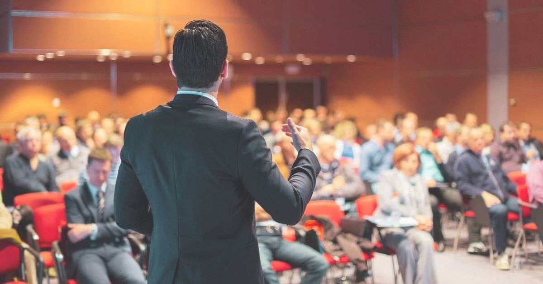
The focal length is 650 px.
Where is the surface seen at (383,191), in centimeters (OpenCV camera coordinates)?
(101, 44, 586)

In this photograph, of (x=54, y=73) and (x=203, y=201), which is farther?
(x=54, y=73)

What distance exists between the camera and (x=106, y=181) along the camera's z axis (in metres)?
4.94

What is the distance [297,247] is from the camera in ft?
17.2

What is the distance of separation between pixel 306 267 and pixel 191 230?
3468 millimetres

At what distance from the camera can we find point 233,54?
1334 centimetres

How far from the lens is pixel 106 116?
581 inches

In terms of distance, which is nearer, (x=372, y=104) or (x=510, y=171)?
(x=510, y=171)

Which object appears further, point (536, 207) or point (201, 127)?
point (536, 207)

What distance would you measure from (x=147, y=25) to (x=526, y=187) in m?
7.76

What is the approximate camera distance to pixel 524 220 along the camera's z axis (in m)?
7.39

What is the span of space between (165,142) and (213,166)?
0.16 m

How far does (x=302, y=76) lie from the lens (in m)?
17.4

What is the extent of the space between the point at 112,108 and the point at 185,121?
45.2 ft

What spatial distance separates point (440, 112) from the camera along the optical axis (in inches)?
562

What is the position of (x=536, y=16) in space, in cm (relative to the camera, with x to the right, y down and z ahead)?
(491, -233, 1203)

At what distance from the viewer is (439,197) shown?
27.5ft

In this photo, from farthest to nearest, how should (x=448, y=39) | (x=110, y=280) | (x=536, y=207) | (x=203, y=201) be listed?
(x=448, y=39)
(x=536, y=207)
(x=110, y=280)
(x=203, y=201)

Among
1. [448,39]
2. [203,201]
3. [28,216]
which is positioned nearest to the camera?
[203,201]

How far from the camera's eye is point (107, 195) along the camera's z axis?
4816 mm

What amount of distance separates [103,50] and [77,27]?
0.62m

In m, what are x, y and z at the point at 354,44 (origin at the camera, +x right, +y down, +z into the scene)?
(1.82, -2.15, 14.30)

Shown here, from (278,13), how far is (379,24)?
103 inches
